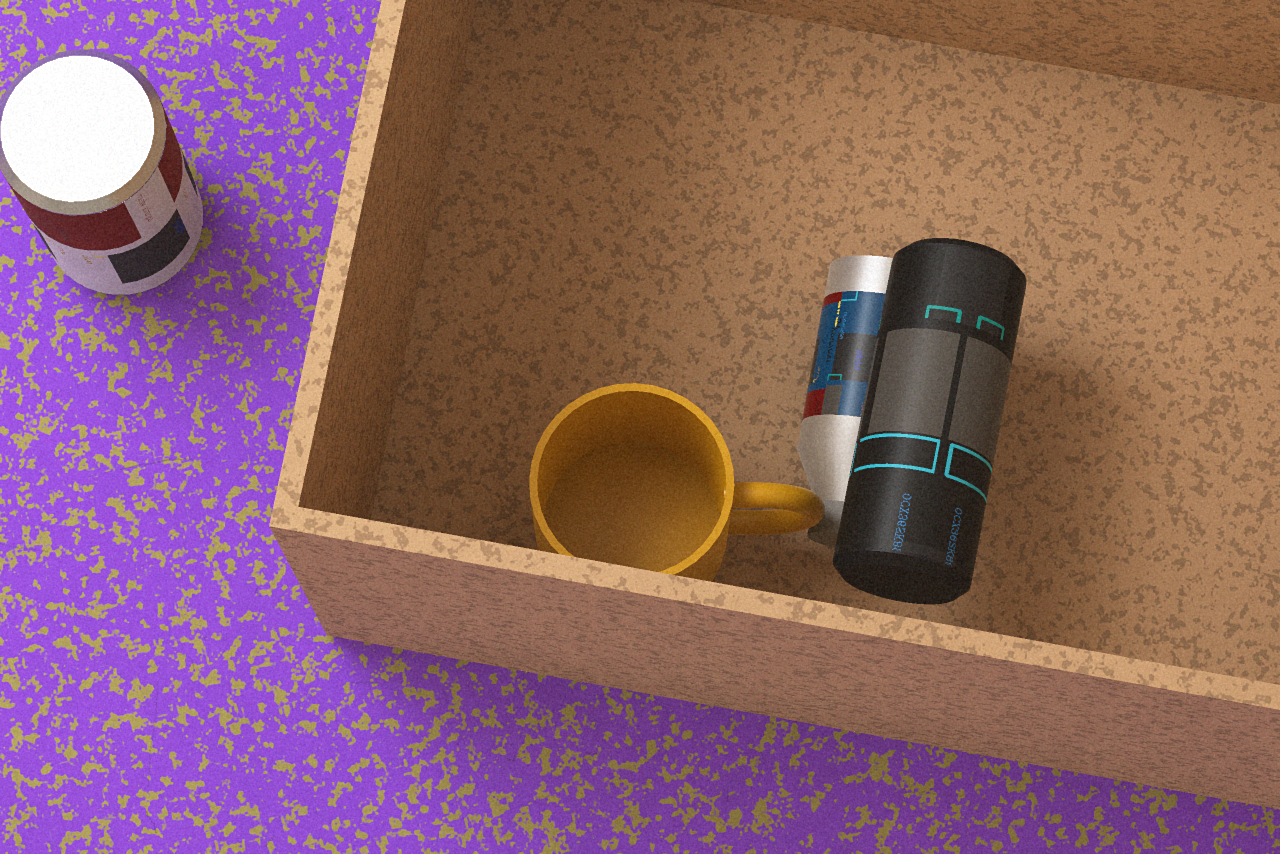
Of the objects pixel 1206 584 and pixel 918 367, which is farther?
pixel 1206 584

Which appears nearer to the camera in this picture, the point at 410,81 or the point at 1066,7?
the point at 410,81

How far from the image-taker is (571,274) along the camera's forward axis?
1374 mm

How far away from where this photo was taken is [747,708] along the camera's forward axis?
1.327 m

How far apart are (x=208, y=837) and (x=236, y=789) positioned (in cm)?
2.2

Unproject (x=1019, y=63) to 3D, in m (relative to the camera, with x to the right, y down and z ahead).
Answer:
(0.159, -0.152, 1.396)

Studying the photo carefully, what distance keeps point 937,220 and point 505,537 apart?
222mm

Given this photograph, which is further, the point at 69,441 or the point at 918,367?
the point at 69,441

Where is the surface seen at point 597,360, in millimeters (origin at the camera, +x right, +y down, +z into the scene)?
(-17, -27, 1366)

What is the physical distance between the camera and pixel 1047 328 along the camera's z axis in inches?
53.92

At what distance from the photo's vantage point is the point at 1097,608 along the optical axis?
134.3cm

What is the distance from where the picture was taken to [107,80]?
4.158 feet

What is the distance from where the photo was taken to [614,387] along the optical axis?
127.1cm

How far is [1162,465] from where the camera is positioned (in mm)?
1356

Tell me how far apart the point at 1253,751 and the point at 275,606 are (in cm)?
39.7

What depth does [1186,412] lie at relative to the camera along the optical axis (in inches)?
53.60

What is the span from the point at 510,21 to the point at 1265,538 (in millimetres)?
379

